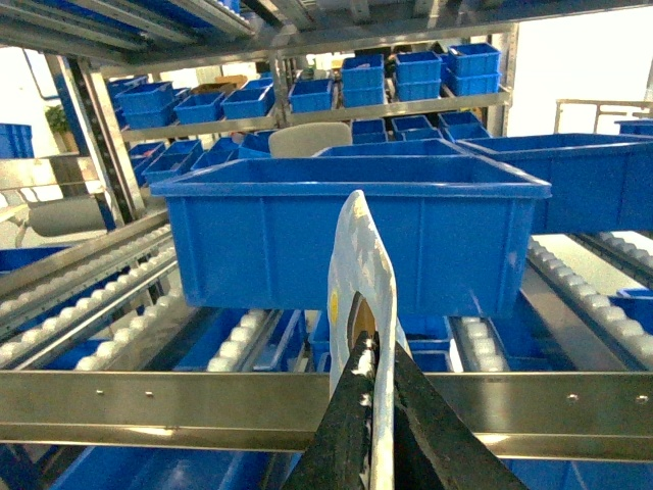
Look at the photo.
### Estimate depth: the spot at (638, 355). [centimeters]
43.2 cm

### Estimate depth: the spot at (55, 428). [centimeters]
42.1 cm

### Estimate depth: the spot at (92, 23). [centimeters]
86.7 cm

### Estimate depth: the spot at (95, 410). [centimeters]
43.2 cm

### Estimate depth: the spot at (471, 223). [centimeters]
47.7 cm

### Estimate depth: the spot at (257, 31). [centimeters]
104.5 cm

